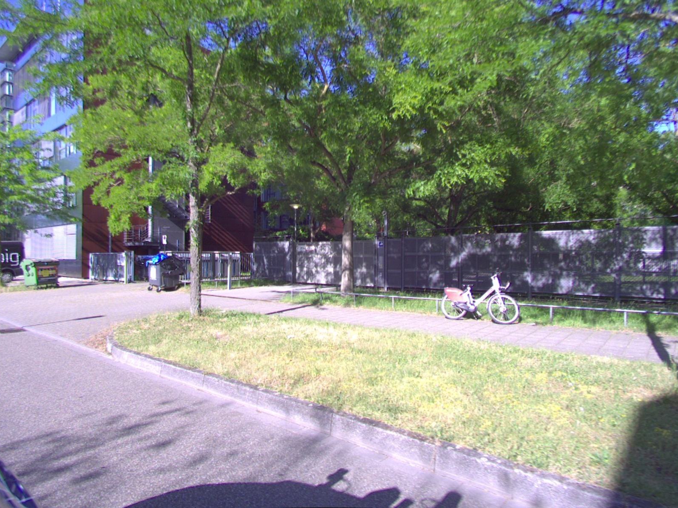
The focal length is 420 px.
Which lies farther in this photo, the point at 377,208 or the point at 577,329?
the point at 377,208

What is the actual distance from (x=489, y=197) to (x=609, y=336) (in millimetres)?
10731

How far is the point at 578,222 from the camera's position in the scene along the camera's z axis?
879 inches

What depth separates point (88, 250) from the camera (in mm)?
25688

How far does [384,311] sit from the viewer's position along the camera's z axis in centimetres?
1093

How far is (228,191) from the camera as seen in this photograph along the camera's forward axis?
18.5 meters

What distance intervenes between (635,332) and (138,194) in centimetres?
1686

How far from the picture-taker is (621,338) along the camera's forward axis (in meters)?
7.24

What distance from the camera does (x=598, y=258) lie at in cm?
1349

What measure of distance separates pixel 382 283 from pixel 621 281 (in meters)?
8.56

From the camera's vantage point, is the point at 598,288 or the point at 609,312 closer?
the point at 609,312

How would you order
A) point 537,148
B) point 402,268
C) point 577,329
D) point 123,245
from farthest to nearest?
point 123,245, point 402,268, point 537,148, point 577,329

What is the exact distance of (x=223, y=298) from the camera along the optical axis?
15.2 meters

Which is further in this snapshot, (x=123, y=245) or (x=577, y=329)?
(x=123, y=245)

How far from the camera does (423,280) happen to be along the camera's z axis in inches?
681

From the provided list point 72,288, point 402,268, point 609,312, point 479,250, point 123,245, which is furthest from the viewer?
point 123,245

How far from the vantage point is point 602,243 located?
13.4m

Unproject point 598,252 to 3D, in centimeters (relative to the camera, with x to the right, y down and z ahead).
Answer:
(809, -4, 1346)

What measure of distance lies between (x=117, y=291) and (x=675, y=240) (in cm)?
2030

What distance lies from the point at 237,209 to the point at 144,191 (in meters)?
19.2

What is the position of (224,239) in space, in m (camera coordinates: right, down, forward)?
(-9.13, -1.14, 33.48)

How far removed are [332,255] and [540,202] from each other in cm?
947

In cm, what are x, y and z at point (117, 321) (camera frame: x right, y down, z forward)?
(-536, 158, 1007)
